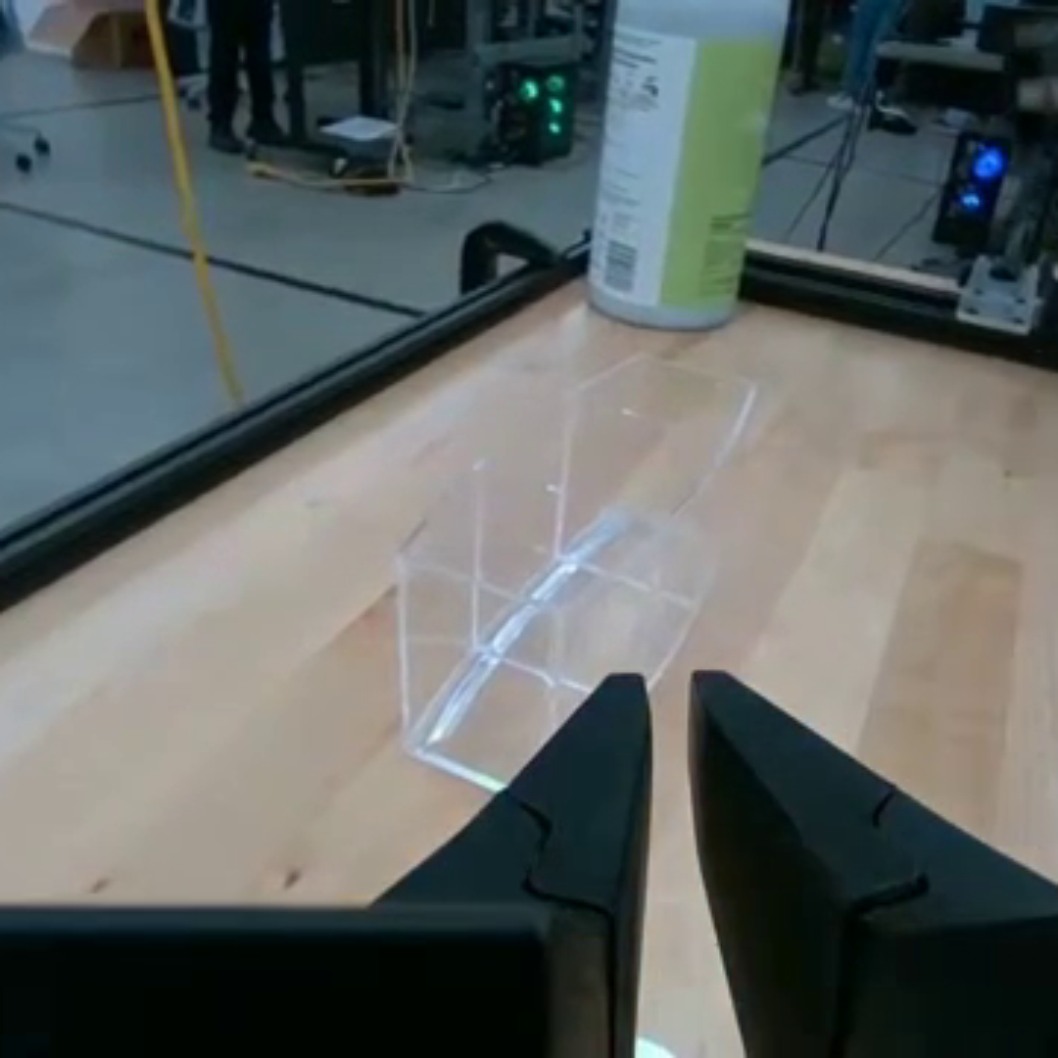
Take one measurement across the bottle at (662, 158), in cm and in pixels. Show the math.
Physical size ≈ 10.4 cm
Endpoints: (601, 151), (759, 169)
Size in pixels = √((759 − 601)² + (169 − 151)²) = 159 px
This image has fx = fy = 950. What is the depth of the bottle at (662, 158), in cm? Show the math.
Depth = focal length × physical size ÷ size in pixels = 950 × 10.4 ÷ 159 = 62.1 cm
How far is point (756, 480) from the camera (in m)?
0.487
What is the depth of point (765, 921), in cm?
7.6
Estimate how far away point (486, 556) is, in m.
0.409
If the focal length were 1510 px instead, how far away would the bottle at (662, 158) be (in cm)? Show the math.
Depth = focal length × physical size ÷ size in pixels = 1510 × 10.4 ÷ 159 = 98.8 cm
